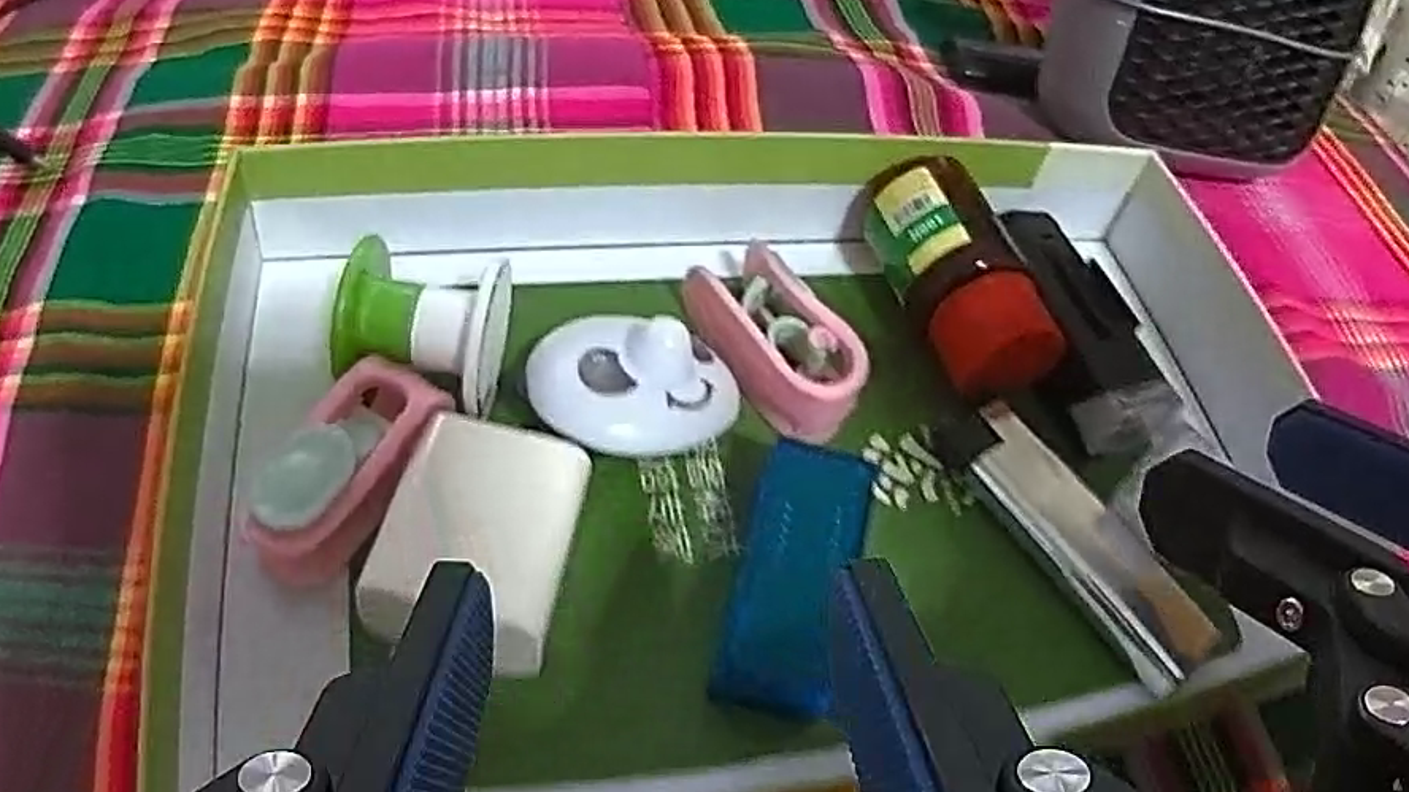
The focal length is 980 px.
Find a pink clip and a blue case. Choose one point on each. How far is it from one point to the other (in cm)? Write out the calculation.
Pink clip: at (800, 405), depth ≈ 19.9 cm
Blue case: at (810, 505), depth ≈ 18.1 cm
Difference across the image ≈ 1.8 cm
Depth difference = 19.9 - 18.1 = 1.8 cm
Straight-line distance = √(difference across the image² + depth difference²) = √(1.8² + 1.8²) = 2.5 cm
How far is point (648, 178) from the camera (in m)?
0.227
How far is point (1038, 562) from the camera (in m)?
0.194
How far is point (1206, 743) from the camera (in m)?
0.168
